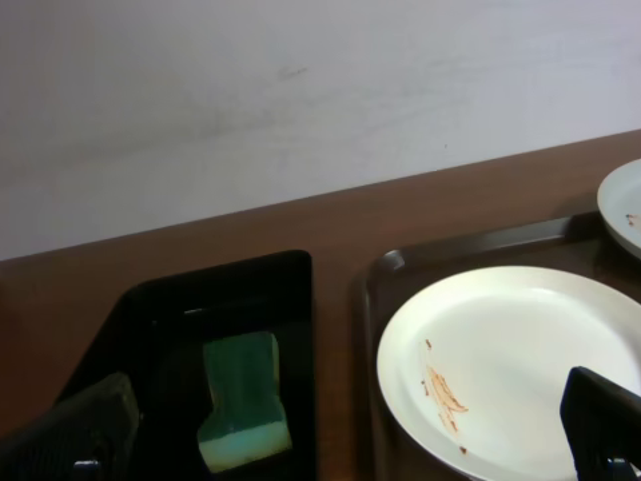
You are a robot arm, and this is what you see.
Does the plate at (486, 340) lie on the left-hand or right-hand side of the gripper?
right
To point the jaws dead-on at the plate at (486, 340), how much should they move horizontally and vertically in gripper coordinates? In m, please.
right 0.100 metres and down 0.138 metres
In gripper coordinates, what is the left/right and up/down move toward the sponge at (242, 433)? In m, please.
left 0.068 metres and down 0.149 metres
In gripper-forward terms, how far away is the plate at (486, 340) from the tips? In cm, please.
18.9 centimetres
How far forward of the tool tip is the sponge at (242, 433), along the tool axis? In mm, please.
114 millimetres
